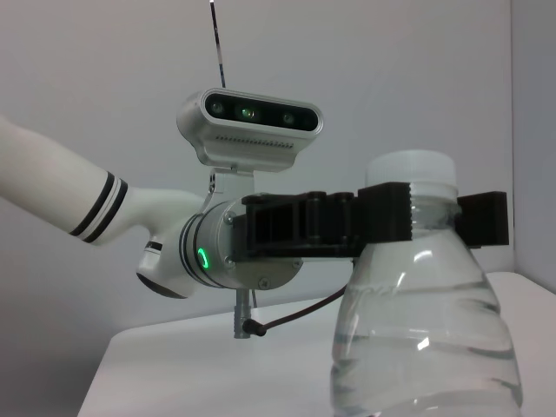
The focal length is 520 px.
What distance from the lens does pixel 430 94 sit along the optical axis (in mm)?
735

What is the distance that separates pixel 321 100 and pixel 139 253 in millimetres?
326

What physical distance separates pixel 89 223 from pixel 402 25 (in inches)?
19.77

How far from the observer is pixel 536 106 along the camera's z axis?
0.695 m

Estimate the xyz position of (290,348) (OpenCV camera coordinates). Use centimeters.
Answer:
(0.9, 17.0, 64.7)

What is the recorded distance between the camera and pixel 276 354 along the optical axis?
25.03 inches

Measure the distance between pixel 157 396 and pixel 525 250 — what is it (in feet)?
1.805

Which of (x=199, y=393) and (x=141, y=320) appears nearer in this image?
(x=199, y=393)

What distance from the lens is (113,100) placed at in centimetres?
68.0

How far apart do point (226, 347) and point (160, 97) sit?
33.2 cm

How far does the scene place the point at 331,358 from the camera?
61.4 centimetres

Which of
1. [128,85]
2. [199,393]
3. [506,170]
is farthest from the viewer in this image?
[506,170]

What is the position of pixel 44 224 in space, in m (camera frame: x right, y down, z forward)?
(-0.312, 0.019, 0.696)

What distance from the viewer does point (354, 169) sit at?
0.750 m

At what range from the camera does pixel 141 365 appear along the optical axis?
25.50 inches

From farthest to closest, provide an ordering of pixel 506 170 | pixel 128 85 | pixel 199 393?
pixel 506 170, pixel 128 85, pixel 199 393

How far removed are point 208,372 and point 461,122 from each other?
0.481 m

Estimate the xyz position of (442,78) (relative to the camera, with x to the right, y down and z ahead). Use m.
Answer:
(0.220, -0.182, 0.732)

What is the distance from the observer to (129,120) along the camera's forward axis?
0.689m

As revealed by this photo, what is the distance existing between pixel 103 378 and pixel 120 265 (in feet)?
0.532

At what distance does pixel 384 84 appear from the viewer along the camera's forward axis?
2.375 ft
